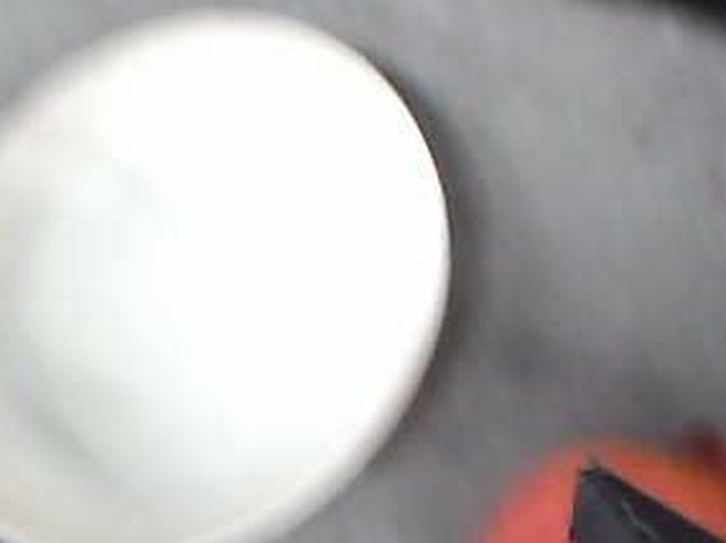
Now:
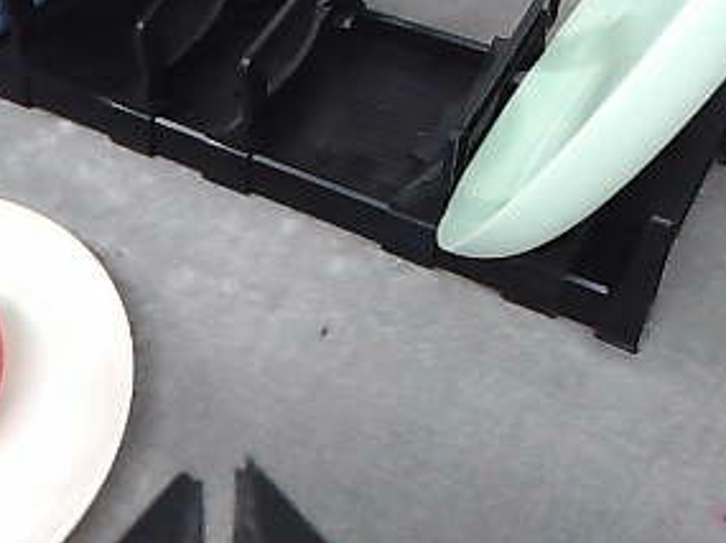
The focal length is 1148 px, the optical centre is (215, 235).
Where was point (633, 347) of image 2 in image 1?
out of view
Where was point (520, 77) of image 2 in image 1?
out of view
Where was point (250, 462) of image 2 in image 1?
[606, 367]
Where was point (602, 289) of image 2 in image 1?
out of view
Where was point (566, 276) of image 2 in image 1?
out of view
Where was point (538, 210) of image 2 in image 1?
out of view
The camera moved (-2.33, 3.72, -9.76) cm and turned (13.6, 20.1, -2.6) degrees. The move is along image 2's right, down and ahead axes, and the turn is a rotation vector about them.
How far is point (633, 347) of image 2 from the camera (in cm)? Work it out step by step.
Match in image 1: out of view, so can't triangulate
Depth ≈ 44.5 cm
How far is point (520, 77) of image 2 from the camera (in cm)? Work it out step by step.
Match in image 1: out of view, so can't triangulate
Depth ≈ 51.4 cm
